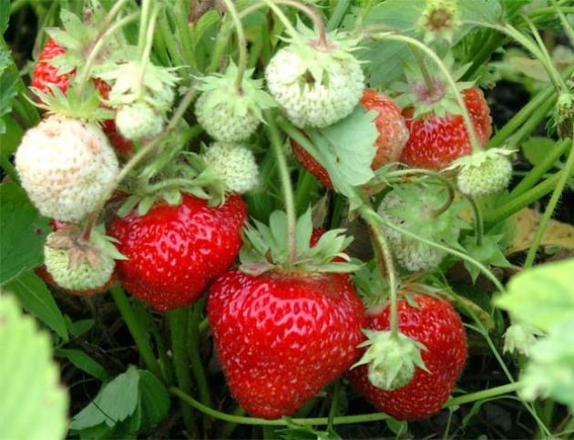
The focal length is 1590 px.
Edge to edge, how wide is the ripe red strawberry at (x=284, y=335)?
=> 0.038 m.
How wide does the unripe green strawberry at (x=66, y=167) measure?
=> 0.025 m.
Estimate the actual length of the small green berry at (x=233, y=166).
=> 0.015 m.
Find the distance between the strawberry stem at (x=342, y=417) and the ripe red strawberry at (x=284, y=335).
=> 0.068 m.
